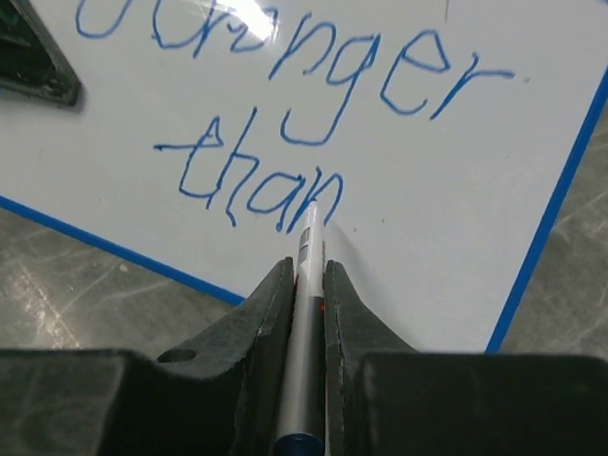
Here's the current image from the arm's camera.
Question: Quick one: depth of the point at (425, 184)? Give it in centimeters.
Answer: roughly 21.6 centimeters

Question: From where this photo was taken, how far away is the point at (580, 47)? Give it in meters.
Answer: roughly 0.197 meters

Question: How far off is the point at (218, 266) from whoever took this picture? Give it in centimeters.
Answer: roughly 23.5 centimeters

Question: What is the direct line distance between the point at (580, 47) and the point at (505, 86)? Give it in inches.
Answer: roughly 1.4 inches

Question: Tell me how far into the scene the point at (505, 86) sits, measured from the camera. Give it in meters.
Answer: roughly 0.205 meters

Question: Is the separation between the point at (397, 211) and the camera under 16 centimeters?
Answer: no

